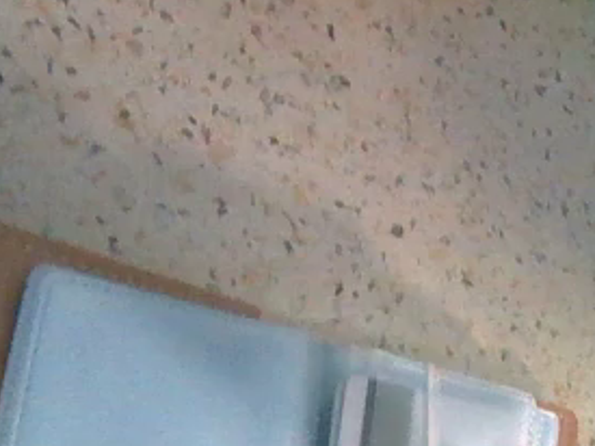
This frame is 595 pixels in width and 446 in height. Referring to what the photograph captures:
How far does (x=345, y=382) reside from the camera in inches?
6.84

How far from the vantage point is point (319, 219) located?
19.1 cm

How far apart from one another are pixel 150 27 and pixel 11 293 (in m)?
0.06

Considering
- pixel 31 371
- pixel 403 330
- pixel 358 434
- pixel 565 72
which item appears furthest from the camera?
pixel 565 72

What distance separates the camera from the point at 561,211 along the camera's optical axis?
236 mm

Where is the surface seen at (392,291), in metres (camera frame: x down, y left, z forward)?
(0.016, -0.023, 0.198)

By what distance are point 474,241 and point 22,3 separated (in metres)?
0.12

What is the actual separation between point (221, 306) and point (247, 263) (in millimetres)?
11

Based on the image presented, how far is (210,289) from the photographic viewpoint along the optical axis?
17.3 centimetres

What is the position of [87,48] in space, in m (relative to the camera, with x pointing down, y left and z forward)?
(-0.032, 0.039, 0.170)

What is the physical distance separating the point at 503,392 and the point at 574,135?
90 mm

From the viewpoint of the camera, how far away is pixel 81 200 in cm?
16.3

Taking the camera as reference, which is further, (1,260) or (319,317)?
(319,317)

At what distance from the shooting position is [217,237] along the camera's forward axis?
0.579 feet

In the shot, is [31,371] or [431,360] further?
[431,360]

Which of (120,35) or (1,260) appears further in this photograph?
(120,35)

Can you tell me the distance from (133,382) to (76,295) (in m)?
0.02

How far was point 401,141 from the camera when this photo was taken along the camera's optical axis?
0.21 metres

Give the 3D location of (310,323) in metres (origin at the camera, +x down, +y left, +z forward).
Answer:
(0.022, -0.003, 0.184)

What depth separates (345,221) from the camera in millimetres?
194

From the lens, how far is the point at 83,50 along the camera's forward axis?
0.557 feet

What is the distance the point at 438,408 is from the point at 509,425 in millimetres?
23

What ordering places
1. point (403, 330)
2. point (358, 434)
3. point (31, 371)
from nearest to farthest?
point (31, 371)
point (358, 434)
point (403, 330)
